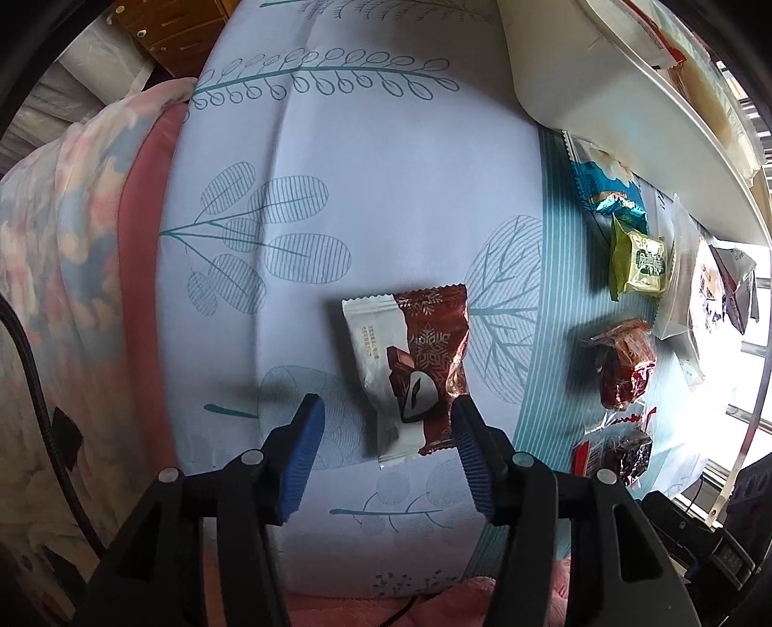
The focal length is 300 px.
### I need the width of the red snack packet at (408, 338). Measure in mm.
44

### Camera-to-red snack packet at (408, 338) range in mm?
125

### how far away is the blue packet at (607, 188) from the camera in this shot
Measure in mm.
108

